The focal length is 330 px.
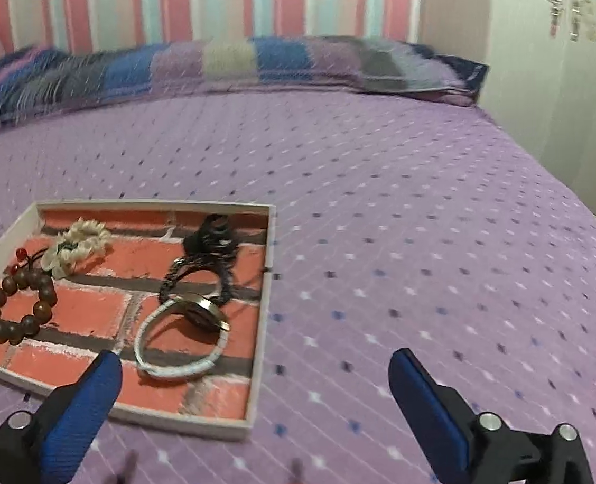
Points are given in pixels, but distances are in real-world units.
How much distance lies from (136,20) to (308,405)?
1.683 metres

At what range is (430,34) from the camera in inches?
47.96

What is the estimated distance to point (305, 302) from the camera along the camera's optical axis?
287mm

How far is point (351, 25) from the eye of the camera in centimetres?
129.8

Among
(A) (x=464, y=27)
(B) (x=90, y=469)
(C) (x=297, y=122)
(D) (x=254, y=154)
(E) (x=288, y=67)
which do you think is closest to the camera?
(B) (x=90, y=469)

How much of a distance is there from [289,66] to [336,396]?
2.994ft

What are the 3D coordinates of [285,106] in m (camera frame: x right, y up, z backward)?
(-0.022, 0.328, -0.749)

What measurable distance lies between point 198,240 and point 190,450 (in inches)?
7.44

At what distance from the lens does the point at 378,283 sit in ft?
1.016

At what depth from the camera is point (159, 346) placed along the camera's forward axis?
0.771 feet

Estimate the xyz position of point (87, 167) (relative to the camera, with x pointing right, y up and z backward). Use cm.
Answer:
(-36.1, 13.7, -47.4)

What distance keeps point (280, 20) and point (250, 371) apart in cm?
152.8

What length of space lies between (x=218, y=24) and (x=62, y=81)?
773 millimetres

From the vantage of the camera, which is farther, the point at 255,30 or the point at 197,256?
the point at 255,30

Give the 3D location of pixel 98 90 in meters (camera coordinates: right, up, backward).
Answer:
(-0.596, 0.486, -0.794)

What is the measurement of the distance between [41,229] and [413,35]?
1706 mm

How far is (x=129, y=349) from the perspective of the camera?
0.748 ft

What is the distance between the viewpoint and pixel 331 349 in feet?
0.819

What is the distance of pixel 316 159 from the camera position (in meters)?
0.511

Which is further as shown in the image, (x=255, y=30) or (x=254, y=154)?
(x=255, y=30)

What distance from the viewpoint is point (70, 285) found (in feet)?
0.887

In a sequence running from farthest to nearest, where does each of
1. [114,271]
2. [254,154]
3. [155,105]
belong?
[155,105] → [254,154] → [114,271]

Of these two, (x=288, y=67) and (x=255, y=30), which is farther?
(x=255, y=30)
